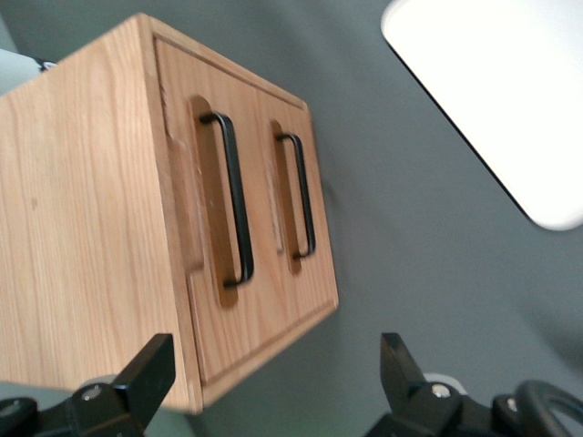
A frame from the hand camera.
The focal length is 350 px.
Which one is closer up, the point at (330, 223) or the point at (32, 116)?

It's the point at (32, 116).

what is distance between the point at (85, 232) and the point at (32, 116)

My estimate is 143 millimetres.

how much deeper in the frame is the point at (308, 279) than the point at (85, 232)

It's 165 millimetres farther away.

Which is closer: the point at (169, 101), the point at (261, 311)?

The point at (169, 101) is closest.

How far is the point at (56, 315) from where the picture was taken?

The point at (56, 315) sits about 356 millimetres away.

